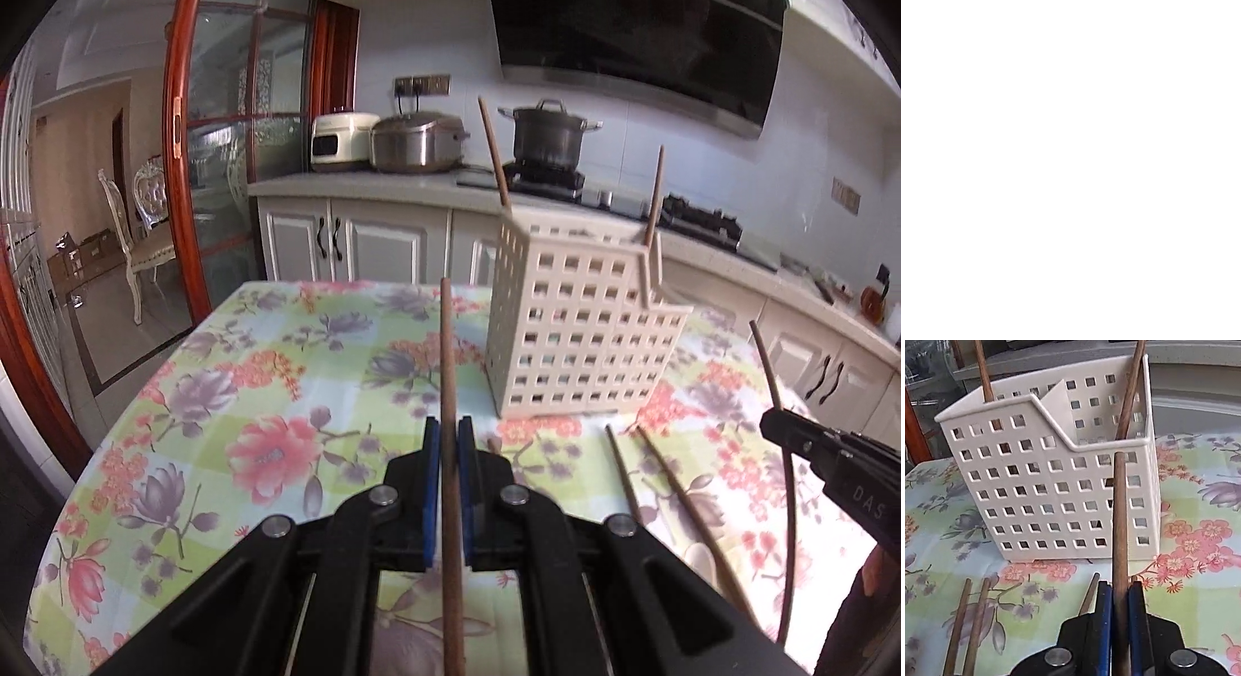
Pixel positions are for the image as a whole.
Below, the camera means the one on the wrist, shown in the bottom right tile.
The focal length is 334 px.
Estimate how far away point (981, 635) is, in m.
0.23
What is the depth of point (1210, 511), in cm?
31.0
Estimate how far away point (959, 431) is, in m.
0.22
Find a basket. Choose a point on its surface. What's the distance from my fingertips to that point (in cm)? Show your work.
Where the fingertips would meet: at (1120, 604), depth ≈ 12.9 cm
Basket: at (1051, 490), depth ≈ 23.6 cm
Forward = object depth - fingertip depth = 23.6 - 12.9 = 10.7 cm
Right of the fingertips ≈ -4.9 cm
Down from the fingertips ≈ -5.2 cm
Straight-line distance = sqrt(forward^2 + right^2 + down^2) = sqrt(10.7^2 + (-4.9)^2 + (-5.2)^2) = 12.9 cm
